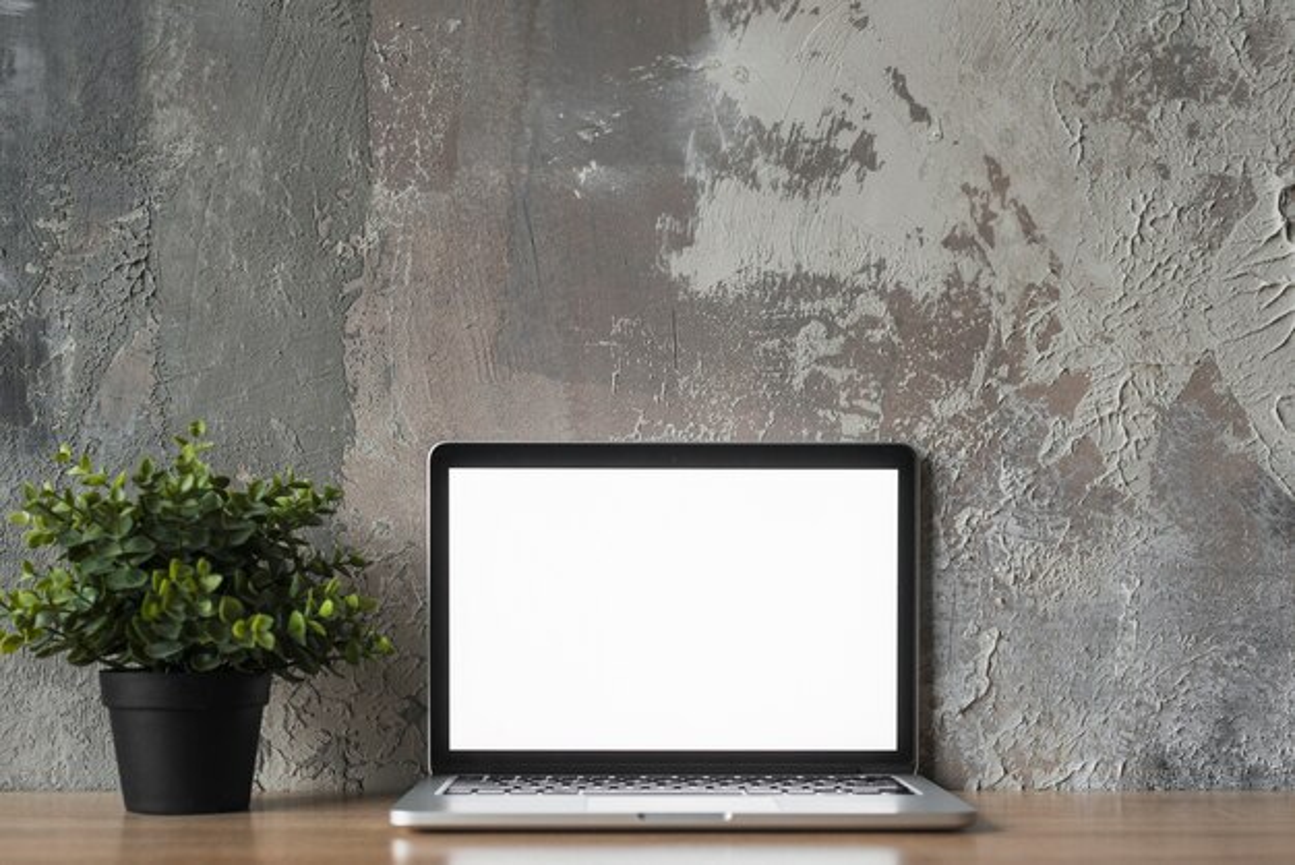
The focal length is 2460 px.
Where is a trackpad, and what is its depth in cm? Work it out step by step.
Location: (681, 803)
Edge pixels: (588, 803), (776, 806)
Size in pixels = √((776 − 588)² + (806 − 803)²) = 188 px
Physical size ≈ 10.8 cm
Depth = focal length × physical size / size in pixels = 2460 × 10.8 / 188 = 141.3 cm
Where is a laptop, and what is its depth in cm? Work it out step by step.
Location: (673, 638)
Edge pixels: (429, 630), (913, 642)
Size in pixels = √((913 − 429)² + (642 − 630)²) = 484 px
Physical size ≈ 30.4 cm
Depth = focal length × physical size / size in pixels = 2460 × 30.4 / 484 = 154.5 cm
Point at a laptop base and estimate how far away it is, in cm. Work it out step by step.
Location: (681, 810)
Edge pixels: (392, 810), (975, 814)
Size in pixels = √((975 − 392)² + (814 − 810)²) = 583 px
Physical size ≈ 33.0 cm
Depth = focal length × physical size / size in pixels = 2460 × 33.0 / 583 = 139.2 cm
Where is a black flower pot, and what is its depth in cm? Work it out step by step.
Location: (185, 737)
Edge pixels: (112, 721), (255, 754)
Size in pixels = √((255 − 112)² + (754 − 721)²) = 147 px
Physical size ≈ 8.6 cm
Depth = focal length × physical size / size in pixels = 2460 × 8.6 / 147 = 143.9 cm
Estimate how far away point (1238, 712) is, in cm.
156.3
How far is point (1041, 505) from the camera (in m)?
1.575
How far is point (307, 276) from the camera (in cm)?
157.4
